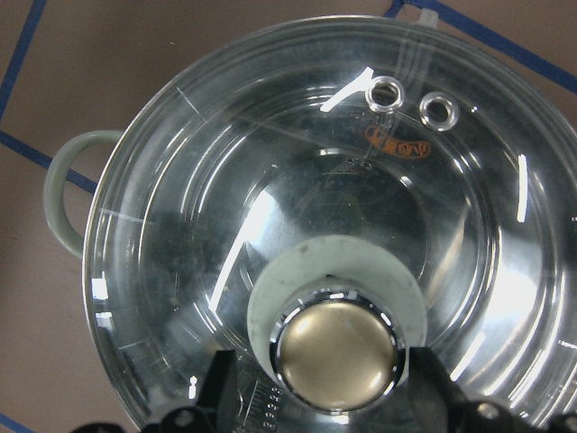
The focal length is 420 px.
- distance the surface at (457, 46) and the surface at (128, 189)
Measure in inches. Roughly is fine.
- Best guess: 6 inches.
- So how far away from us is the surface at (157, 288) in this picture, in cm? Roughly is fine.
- That's 22 centimeters.
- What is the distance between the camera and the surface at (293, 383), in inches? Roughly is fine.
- That's 5 inches.
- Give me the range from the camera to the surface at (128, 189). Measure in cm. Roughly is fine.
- Roughly 20 centimeters.
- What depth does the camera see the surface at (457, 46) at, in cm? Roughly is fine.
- It's 17 centimeters away.
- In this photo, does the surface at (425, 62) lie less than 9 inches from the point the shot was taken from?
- yes
